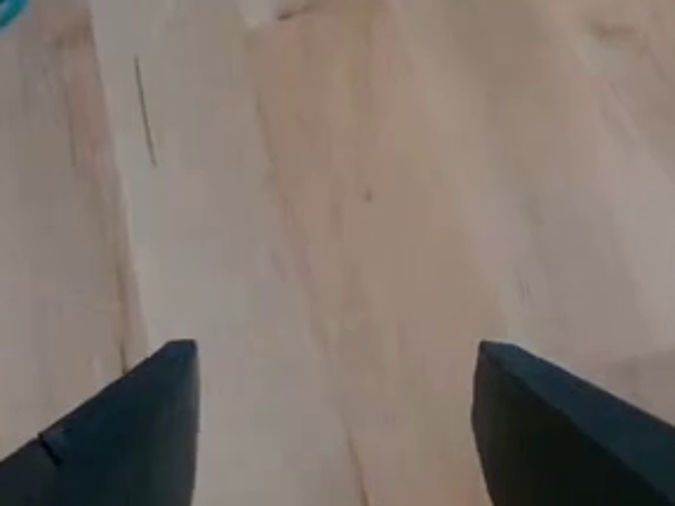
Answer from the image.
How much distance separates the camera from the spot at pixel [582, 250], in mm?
198
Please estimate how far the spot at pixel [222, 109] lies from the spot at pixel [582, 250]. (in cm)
10.6
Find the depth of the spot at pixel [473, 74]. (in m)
0.217
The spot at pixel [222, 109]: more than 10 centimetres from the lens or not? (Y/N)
Y
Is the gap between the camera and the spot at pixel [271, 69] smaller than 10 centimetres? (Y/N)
N
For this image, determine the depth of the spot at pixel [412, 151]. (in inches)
8.3
